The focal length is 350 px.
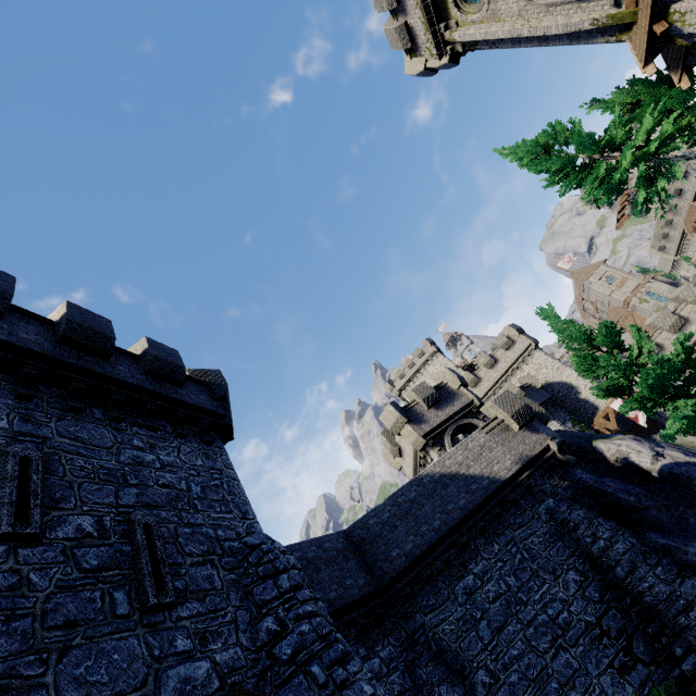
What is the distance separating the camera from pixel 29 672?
4414 mm

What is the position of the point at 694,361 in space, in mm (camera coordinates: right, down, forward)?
(13569, 533, 13633)

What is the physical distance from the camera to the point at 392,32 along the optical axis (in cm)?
2158

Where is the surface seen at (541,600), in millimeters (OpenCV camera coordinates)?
(7064, 9252, 12734)

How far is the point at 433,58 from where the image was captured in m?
21.6

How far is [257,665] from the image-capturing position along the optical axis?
661cm

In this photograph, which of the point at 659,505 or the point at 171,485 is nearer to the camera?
the point at 171,485

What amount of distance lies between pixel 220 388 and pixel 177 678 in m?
9.37

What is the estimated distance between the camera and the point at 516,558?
1379 centimetres

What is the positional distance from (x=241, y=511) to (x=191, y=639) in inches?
153

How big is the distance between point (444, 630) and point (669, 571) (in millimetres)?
7915

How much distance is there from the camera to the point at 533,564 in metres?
13.6

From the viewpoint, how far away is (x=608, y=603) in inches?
491

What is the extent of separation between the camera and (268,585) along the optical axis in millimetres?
8039

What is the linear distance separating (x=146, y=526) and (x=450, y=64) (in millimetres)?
27543

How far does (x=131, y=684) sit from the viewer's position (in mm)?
5035

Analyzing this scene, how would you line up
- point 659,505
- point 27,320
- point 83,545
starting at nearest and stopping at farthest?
point 83,545 < point 27,320 < point 659,505

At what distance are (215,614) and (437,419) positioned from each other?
18.5 m

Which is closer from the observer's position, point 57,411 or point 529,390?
point 57,411

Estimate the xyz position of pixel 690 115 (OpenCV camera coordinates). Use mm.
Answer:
(18028, -12239, 18344)

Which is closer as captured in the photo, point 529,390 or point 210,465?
point 210,465

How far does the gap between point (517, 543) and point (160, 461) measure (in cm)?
1377

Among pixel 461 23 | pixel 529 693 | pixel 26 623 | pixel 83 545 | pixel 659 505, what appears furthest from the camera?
pixel 461 23
